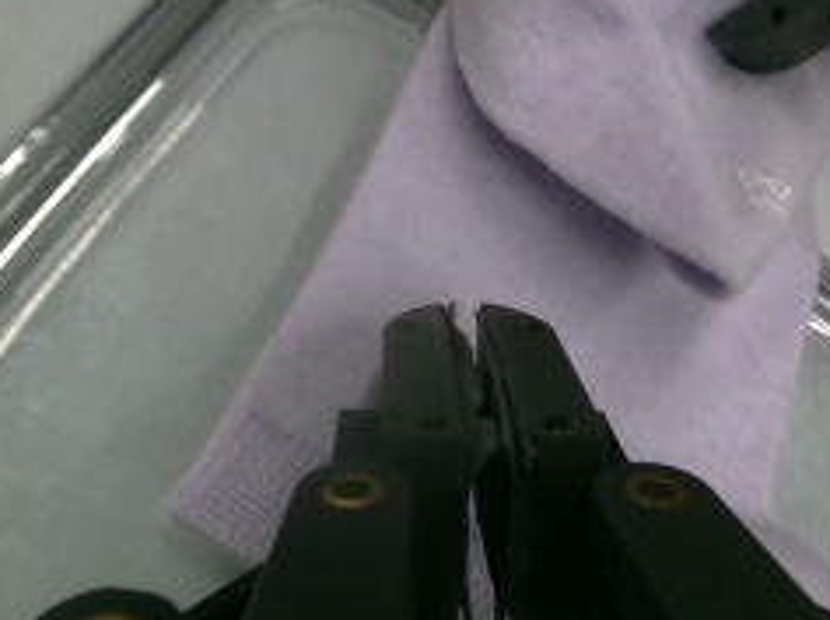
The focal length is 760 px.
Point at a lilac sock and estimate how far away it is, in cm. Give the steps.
Pixel: (572, 194)
Edge pixels: (368, 173), (789, 389)
Size in pixels = √((789 − 368)² + (389 − 173)²) = 473 px
Physical size ≈ 7.6 cm
Depth = focal length × physical size / size in pixels = 760 × 7.6 / 473 = 12.2 cm
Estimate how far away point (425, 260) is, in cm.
10.8
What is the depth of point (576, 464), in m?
0.070
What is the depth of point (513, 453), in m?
0.073
